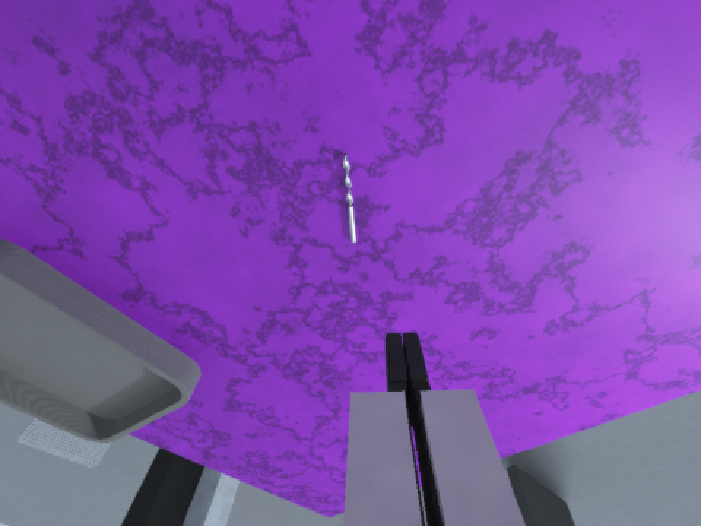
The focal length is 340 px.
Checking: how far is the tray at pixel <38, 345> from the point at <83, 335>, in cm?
4.9 cm.

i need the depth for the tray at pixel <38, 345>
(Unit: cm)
30.9 cm.

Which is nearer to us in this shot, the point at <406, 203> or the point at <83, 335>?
The point at <406, 203>.

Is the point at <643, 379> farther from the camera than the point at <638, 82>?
Yes.

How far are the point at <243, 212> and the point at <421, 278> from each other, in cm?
13.0 cm.

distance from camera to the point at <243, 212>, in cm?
22.4 cm.

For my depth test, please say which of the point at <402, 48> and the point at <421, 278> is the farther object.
The point at <421, 278>.

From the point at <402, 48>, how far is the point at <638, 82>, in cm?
12.0 cm.

